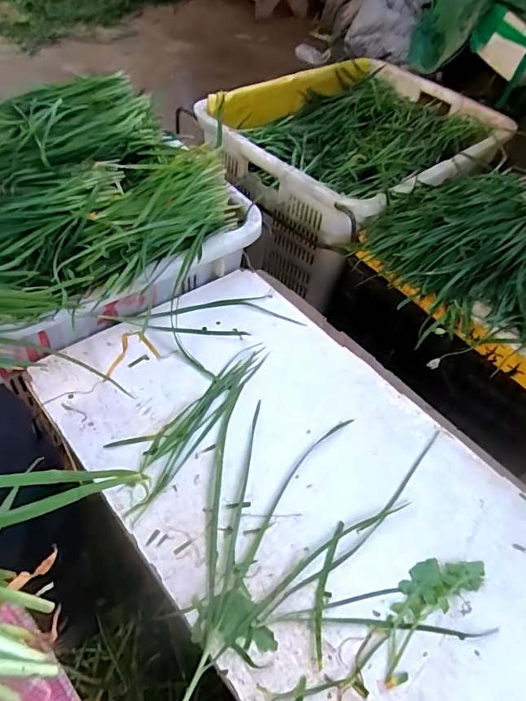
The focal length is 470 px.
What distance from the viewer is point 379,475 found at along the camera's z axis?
545 millimetres

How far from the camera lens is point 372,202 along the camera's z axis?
800 mm

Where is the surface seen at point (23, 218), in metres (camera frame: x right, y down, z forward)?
(-0.316, -0.174, 0.619)

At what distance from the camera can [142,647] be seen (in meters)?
0.610

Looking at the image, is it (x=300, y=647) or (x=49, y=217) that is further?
(x=49, y=217)

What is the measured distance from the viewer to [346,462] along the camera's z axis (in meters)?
0.550

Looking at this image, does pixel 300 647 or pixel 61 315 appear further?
pixel 61 315

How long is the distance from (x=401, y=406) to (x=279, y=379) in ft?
0.539

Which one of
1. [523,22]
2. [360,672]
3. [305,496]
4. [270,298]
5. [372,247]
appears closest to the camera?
[360,672]

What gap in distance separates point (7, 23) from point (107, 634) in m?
2.057

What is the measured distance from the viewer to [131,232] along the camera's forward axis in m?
0.612

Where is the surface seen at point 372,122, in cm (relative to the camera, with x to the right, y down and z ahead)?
(26.9, -56.0, 116.1)

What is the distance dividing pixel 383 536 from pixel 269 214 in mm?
665

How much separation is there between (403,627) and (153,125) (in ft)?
2.524

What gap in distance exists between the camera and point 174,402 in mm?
579

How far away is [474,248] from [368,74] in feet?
2.343

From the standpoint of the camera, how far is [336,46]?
217.2cm

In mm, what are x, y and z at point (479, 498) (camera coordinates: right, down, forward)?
(250, 171, 542)

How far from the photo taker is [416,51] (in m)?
2.029

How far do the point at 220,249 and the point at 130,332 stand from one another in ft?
0.574

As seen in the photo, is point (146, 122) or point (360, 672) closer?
point (360, 672)

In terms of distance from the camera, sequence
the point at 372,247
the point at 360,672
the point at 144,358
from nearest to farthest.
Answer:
the point at 360,672, the point at 144,358, the point at 372,247

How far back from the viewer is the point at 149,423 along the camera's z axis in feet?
1.833
